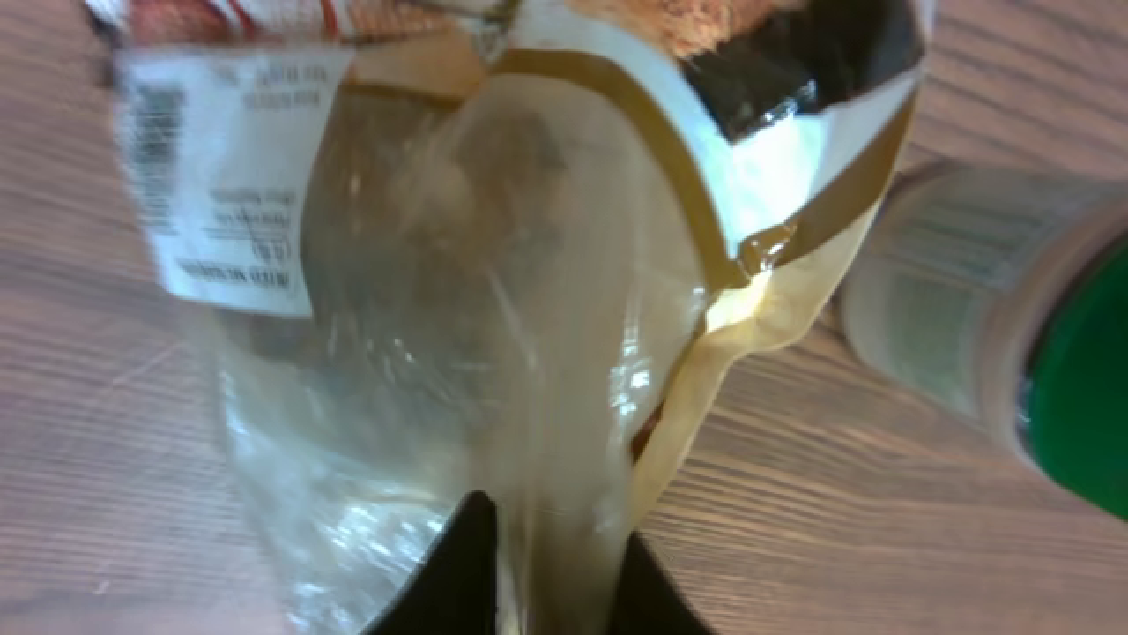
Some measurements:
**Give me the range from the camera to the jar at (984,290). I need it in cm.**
12.8 cm

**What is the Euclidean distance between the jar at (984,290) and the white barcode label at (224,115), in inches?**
6.8 in

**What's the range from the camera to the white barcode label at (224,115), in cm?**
12.2 cm

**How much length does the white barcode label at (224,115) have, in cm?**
5.6 cm

